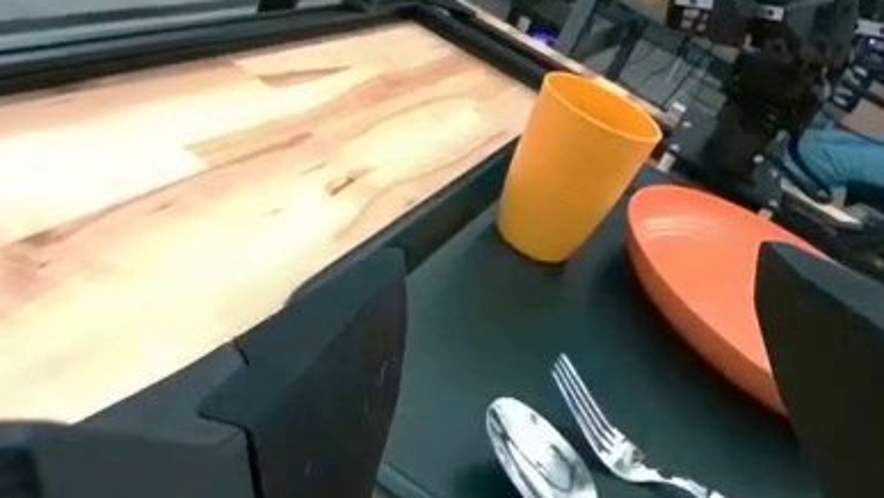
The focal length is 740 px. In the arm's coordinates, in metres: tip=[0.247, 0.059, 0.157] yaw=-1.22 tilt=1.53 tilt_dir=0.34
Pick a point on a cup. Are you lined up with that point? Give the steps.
Cup: at (572, 165)
Where the gripper would land if it went straight down: below the image
Gap right in the image ≈ 0.068 m
Gap up in the image ≈ 0.300 m
Image right, in the arm's axes = (cos(yaw), sin(yaw)) = (cos(-1.22), sin(-1.22)) = (0.344, -0.939)
Image up, in the arm's axes = (-sin(yaw), cos(yaw)) = (0.939, 0.344)
Move = gap right × image right + gap up × image up = 0.068 × (0.344, -0.939) + 0.300 × (0.939, 0.344) = (0.305, 0.039) m
Target = tip + move = (0.247, 0.059) + (0.305, 0.039) = (0.552, 0.098) m
Distance to move = √(0.305² + 0.039²) = 0.307 m
Lined up (within 0.02 m)? 0.307 ≥ 0.02, so no
